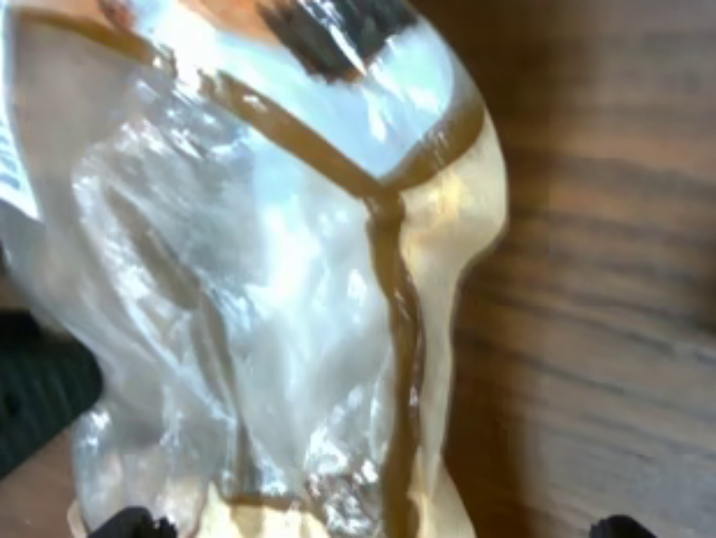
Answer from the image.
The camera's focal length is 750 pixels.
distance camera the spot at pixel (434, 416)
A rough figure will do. 0.12 meters
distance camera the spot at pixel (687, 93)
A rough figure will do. 0.10 meters
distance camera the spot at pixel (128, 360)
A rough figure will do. 0.15 meters
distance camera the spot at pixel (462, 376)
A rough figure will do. 0.14 meters
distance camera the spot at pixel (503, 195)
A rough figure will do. 0.11 meters
